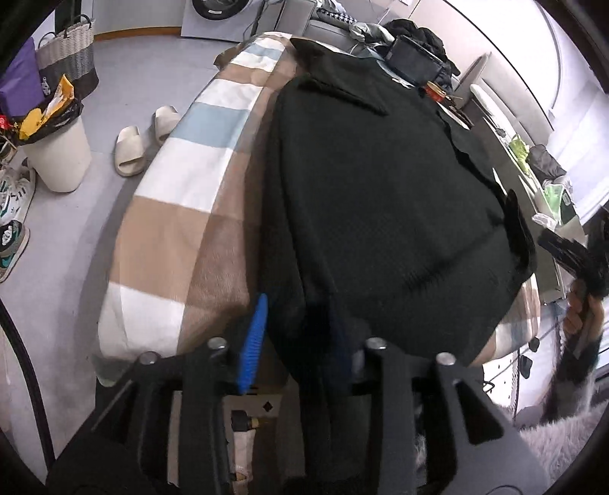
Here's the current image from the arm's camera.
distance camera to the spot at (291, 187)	18.9 centimeters
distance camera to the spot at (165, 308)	13.1 centimeters
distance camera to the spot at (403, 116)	39.7 centimeters
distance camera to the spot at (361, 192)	23.6 centimeters
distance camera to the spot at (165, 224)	15.5 centimeters
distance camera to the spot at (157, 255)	14.3 centimeters
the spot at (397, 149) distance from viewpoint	31.4 centimeters
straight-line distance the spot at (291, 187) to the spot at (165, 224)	10.4 centimeters
